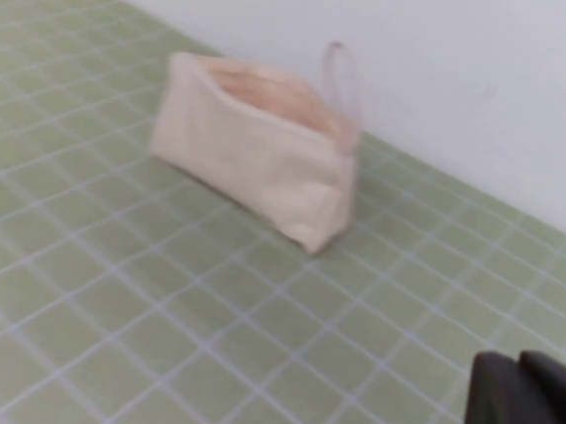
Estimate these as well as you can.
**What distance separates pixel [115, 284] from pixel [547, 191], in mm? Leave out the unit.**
429

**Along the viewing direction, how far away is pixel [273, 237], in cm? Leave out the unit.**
51.7

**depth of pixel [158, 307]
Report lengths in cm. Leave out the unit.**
43.4

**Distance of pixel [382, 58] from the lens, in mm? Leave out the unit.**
658

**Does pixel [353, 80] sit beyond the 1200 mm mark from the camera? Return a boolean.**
False

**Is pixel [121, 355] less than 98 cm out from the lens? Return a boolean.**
True

